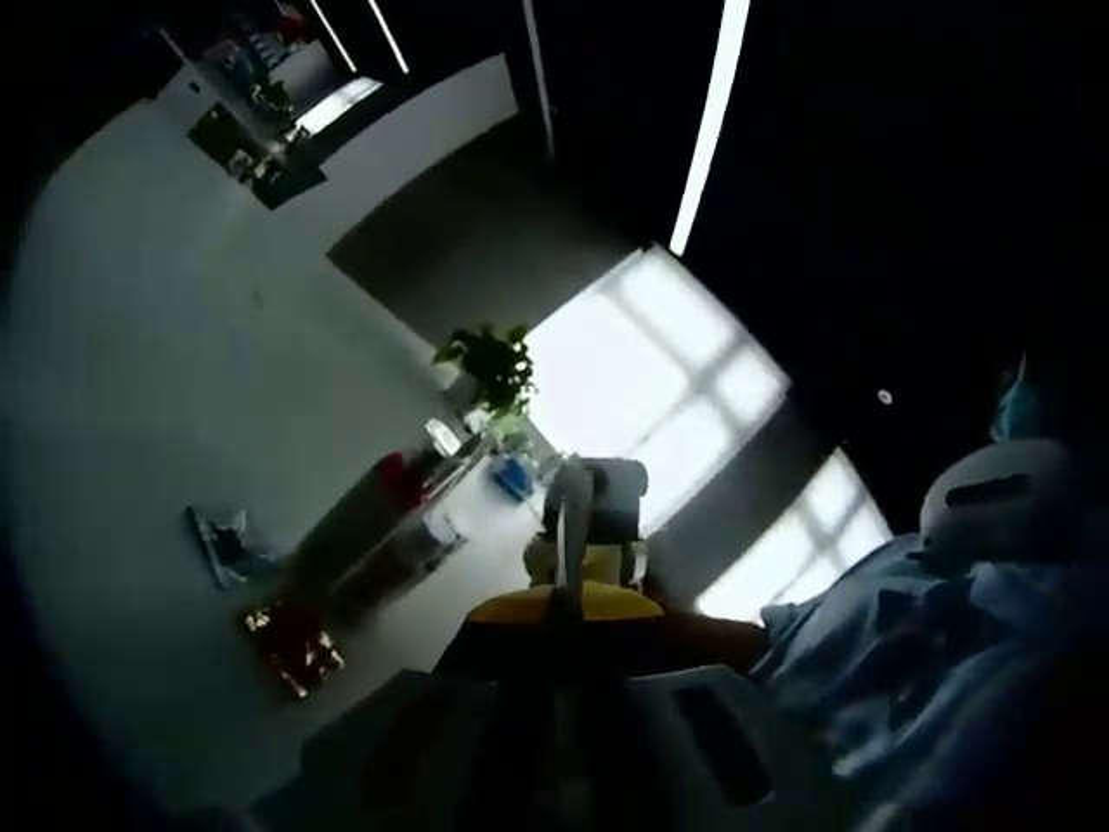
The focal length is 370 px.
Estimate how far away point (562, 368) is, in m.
2.713
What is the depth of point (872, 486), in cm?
232.3
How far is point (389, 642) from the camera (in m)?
0.240
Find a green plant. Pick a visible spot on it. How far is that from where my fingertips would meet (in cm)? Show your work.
Where the fingertips would meet: pixel (554, 556), depth ≈ 12.4 cm
Green plant: pixel (498, 363), depth ≈ 130.2 cm
Forward = object depth - fingertip depth = 130.2 - 12.4 = 117.8 cm
Right of the fingertips ≈ -22.4 cm
Down from the fingertips ≈ -23.8 cm
Straight-line distance = √(forward² + right² + down²) = √(117.8² + (-22.4)² + (-23.8)²) = 122.2 cm
